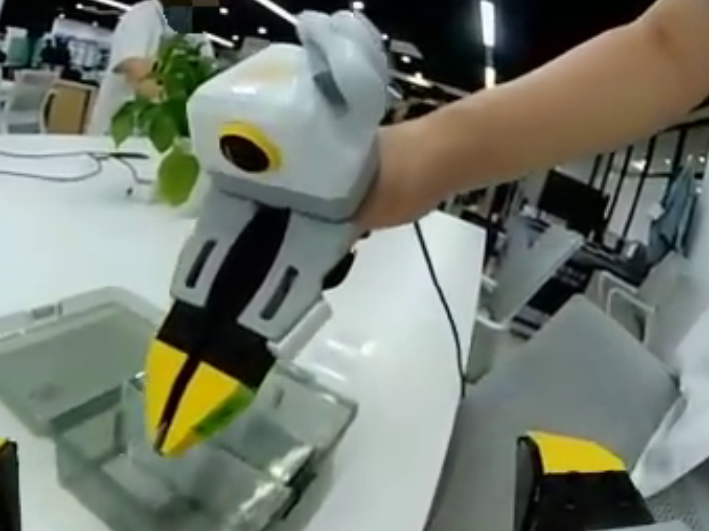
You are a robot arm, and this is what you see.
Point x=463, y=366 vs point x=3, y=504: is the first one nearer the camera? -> No.
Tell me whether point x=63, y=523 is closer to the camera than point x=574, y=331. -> Yes.
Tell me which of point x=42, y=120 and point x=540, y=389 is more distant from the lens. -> point x=42, y=120
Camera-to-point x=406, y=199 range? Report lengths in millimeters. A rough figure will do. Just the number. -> 239
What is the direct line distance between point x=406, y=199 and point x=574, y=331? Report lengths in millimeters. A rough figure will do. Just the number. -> 230
